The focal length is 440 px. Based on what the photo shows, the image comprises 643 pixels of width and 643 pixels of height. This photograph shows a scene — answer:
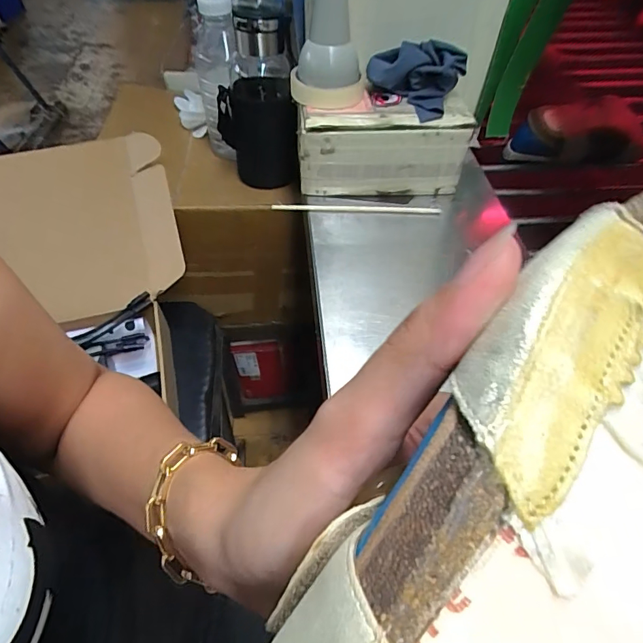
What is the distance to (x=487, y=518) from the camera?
78 mm

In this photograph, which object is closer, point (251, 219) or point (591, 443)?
point (591, 443)

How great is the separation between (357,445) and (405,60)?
1.618 feet

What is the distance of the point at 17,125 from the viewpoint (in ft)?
7.046

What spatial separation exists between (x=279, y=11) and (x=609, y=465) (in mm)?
651

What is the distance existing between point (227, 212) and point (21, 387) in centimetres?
49.0

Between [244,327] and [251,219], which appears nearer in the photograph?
[251,219]

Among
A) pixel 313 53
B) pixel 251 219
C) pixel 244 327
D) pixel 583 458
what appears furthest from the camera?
pixel 244 327

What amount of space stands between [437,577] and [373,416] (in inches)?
1.44

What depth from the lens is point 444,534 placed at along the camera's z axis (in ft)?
0.259

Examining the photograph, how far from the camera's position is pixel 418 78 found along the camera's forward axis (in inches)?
19.35

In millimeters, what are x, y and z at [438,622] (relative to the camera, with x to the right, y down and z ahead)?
(21, 54, 79)

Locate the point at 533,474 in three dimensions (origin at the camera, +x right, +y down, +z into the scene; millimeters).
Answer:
(36, 26, 75)

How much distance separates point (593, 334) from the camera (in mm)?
80

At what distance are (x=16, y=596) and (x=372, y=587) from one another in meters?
0.154

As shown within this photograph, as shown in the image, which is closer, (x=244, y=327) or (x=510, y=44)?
(x=510, y=44)

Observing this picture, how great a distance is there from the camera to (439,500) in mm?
81

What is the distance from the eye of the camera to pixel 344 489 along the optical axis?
0.363 feet

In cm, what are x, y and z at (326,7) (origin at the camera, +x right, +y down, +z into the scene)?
(0.7, -47.0, 65.4)

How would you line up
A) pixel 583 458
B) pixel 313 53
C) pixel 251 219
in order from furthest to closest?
pixel 251 219 > pixel 313 53 > pixel 583 458

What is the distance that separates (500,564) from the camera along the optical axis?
0.077 m

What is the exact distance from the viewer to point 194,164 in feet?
2.454

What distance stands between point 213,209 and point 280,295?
21.6cm
